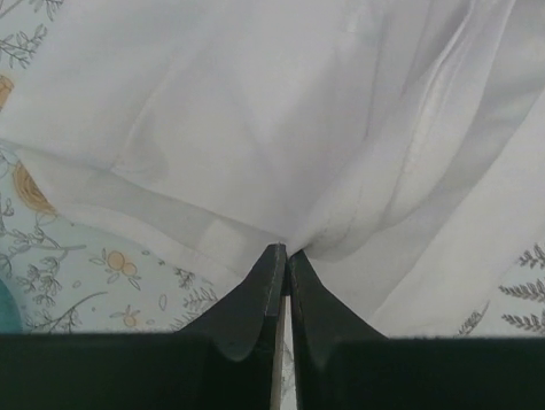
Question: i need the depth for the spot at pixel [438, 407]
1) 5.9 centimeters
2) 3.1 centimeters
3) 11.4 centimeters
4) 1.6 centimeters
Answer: 2

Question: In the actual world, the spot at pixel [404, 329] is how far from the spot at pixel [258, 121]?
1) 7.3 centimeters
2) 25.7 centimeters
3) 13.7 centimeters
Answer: 3

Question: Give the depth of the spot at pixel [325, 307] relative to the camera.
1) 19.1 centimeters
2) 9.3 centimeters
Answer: 2

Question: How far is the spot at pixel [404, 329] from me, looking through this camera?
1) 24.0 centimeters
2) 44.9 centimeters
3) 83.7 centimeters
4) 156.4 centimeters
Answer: 1

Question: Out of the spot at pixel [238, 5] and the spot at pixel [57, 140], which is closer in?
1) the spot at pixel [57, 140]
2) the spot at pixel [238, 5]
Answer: 2

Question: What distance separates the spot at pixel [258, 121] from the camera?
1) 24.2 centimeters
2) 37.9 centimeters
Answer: 1

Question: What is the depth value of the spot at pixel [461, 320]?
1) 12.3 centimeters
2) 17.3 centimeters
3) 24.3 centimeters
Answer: 3

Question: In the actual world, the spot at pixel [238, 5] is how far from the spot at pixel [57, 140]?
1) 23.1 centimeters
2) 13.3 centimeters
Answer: 2

